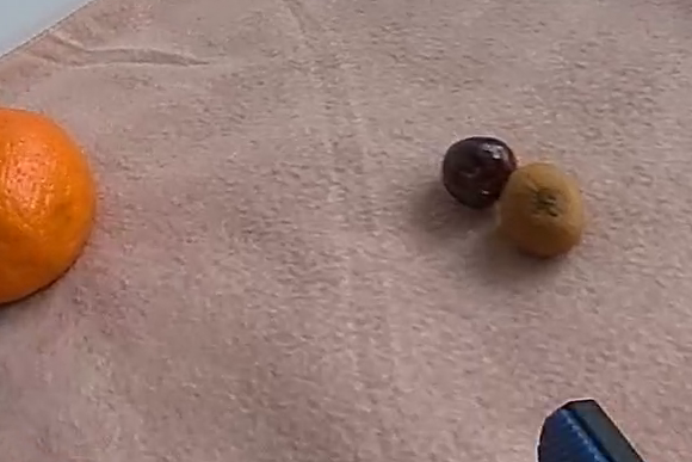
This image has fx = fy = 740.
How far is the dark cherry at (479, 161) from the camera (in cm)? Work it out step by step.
Actual size ~ 2.3 cm
Endpoints: (458, 203), (493, 137)
Apparent size = sqrt((493 - 458)**2 + (203 - 137)**2) = 75 px
Distance = focal length * actual size / apparent size = 740 * 2.3 / 75 = 22.7 cm
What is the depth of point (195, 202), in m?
0.26
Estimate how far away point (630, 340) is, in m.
0.18
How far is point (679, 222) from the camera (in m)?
0.19
